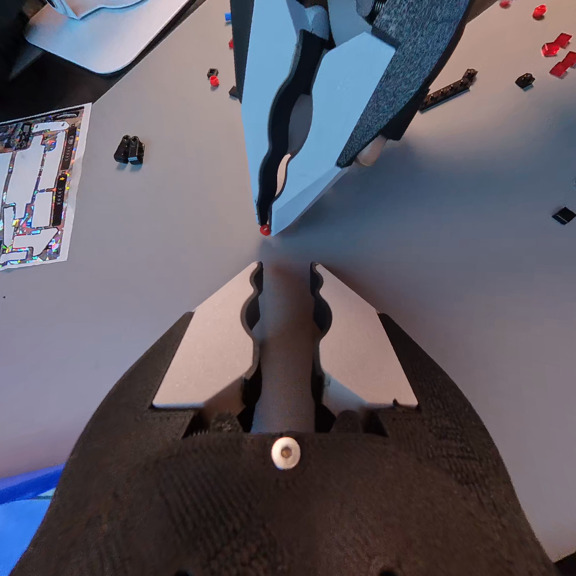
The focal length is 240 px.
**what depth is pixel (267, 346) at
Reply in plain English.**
5.9 inches.

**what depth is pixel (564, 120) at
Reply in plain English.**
6.5 inches.

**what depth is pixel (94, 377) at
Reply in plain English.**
6.3 inches.

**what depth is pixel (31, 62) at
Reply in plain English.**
10.2 inches.

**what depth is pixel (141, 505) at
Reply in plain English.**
1.7 inches.

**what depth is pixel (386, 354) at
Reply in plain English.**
3.1 inches.

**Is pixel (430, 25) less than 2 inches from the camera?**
no

